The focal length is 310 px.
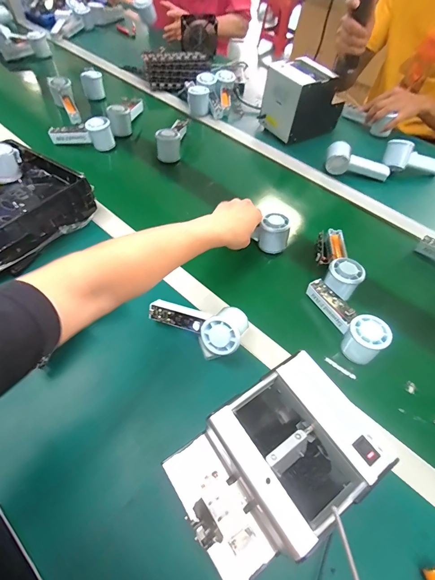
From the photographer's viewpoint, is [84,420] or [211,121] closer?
[84,420]

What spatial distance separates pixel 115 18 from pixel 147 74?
525 millimetres

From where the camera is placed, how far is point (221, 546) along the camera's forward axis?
28.3 cm

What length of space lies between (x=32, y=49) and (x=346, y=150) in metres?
1.085

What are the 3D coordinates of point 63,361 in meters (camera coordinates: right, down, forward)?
(-0.227, 0.105, 0.450)

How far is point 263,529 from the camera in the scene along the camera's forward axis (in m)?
0.288

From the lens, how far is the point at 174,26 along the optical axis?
1060mm

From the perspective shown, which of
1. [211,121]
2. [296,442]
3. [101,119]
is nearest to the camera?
[296,442]

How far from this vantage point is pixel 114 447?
1.383ft

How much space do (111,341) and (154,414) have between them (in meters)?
0.126

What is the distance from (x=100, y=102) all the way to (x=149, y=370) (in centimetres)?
85.6

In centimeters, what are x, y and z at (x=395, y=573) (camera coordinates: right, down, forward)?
(20.0, 32.0, 34.4)

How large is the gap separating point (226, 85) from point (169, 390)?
2.891 ft

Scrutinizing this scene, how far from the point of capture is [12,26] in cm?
123.9

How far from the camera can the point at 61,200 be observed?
0.544 m

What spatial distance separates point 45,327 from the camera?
10.19 inches

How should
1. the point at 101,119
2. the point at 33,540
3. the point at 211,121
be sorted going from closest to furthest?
the point at 33,540
the point at 101,119
the point at 211,121

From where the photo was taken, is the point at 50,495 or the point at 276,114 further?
the point at 276,114

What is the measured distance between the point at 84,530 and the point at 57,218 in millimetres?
474

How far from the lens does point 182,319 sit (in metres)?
0.464

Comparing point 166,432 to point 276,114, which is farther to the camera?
point 276,114

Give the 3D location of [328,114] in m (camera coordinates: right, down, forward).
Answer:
(0.291, -0.460, 0.800)

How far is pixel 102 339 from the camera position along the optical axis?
0.467 m
